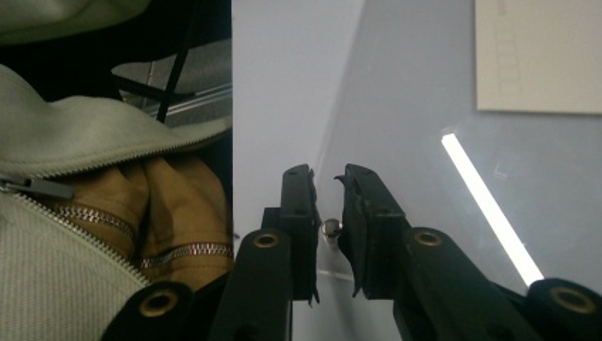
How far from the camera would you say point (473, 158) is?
Approx. 13.3 cm
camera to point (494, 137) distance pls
Approx. 13.6 cm
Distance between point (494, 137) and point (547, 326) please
Approx. 10.5 cm
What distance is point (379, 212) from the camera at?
Approx. 7.4 cm
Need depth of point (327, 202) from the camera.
Approx. 12.3 cm
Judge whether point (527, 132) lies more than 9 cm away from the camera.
Yep
